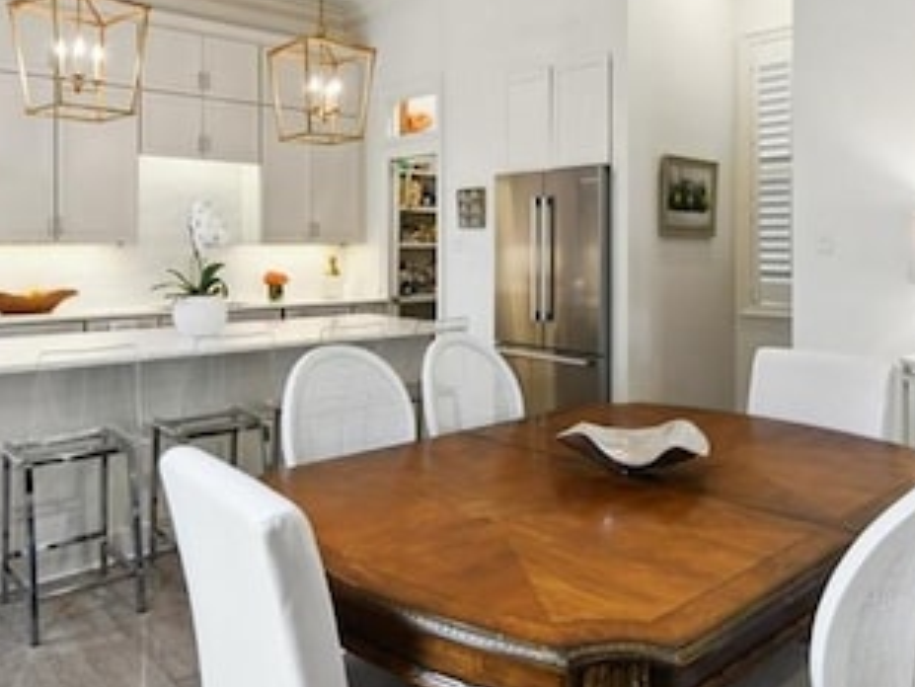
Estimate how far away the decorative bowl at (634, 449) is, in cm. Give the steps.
Edge pixels: (560, 439), (707, 435)
True size ≈ 36.4 cm
Size in the image = √((707 − 560)² + (439 − 435)²) = 147 px
Focal length ≈ 810 px
Distance from the camera = focal length × true size / size in the image = 810 × 36.4 / 147 = 200.6 cm
